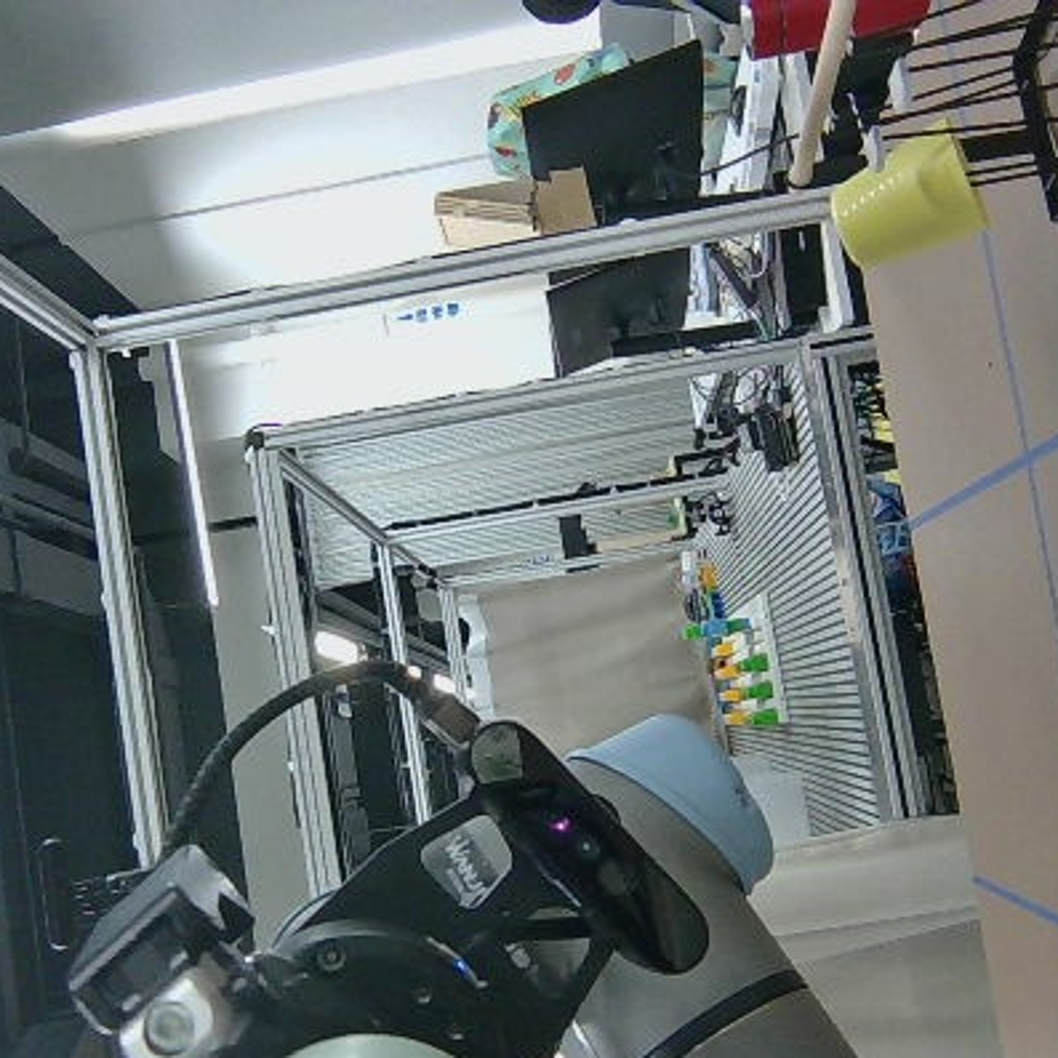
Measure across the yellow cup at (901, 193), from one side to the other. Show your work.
Actual size ≈ 6.1 cm
Edge pixels: (888, 158), (922, 248)
Size in pixels = √((922 - 888)² + (248 - 158)²) = 96 px
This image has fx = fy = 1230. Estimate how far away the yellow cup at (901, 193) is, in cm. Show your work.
Distance from the camera = focal length × actual size / size in pixels = 1230 × 6.1 / 96 = 78.2 cm
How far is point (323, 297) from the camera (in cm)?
147.1
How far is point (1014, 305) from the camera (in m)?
0.98
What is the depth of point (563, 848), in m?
0.36
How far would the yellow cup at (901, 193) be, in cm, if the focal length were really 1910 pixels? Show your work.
Distance from the camera = focal length × actual size / size in pixels = 1910 × 6.1 / 96 = 121.4 cm
